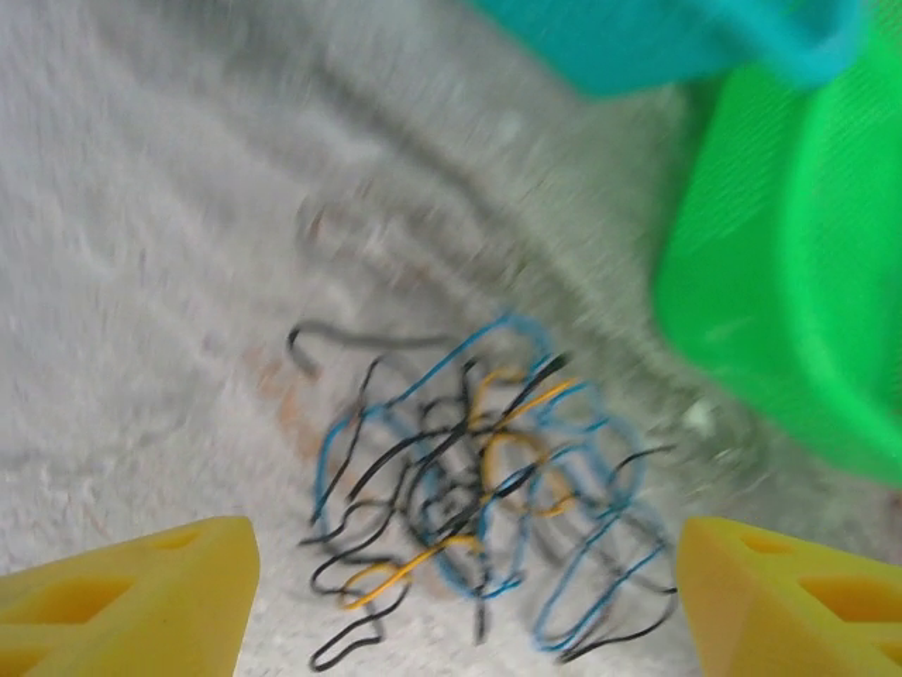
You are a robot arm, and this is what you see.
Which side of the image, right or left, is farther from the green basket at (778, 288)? Left.
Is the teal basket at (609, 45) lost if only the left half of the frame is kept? Yes.
